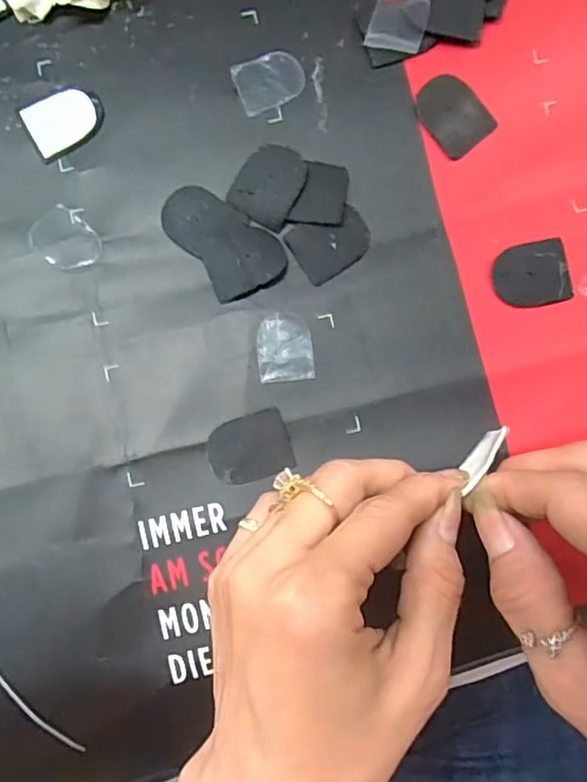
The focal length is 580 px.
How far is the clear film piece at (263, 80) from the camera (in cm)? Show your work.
Edge pixels: (237, 94), (303, 70)
Real size ≈ 3.1 cm
Apparent size = √((303 - 237)² + (94 - 70)²) = 70 px
Distance = focal length × real size / apparent size = 580 × 3.1 / 70 = 25.7 cm
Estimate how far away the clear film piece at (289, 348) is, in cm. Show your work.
Edge pixels: (285, 314), (285, 382)
Real size ≈ 2.9 cm
Apparent size = 382 - 314 = 68 px
Distance = focal length × real size / apparent size = 580 × 2.9 / 68 = 24.7 cm
